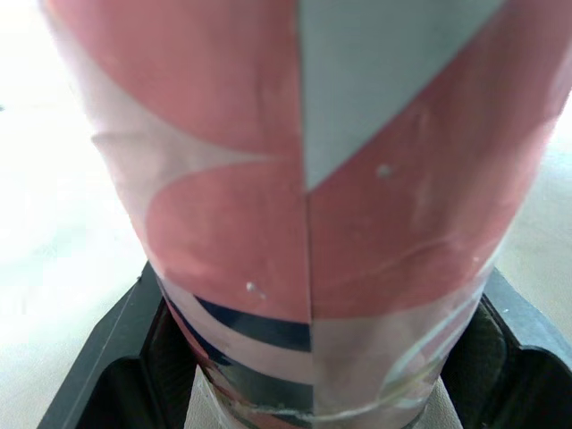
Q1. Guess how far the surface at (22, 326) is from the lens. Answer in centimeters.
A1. Roughly 10.1 cm.

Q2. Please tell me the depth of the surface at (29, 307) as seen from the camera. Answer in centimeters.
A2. Roughly 10.5 cm.

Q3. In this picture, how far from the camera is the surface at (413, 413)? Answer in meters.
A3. Roughly 0.071 m.

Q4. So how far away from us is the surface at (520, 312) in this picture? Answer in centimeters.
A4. Roughly 6.2 cm.

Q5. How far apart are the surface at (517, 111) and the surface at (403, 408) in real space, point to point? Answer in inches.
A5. Roughly 2.2 in.

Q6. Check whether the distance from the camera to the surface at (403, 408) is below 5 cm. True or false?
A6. False.

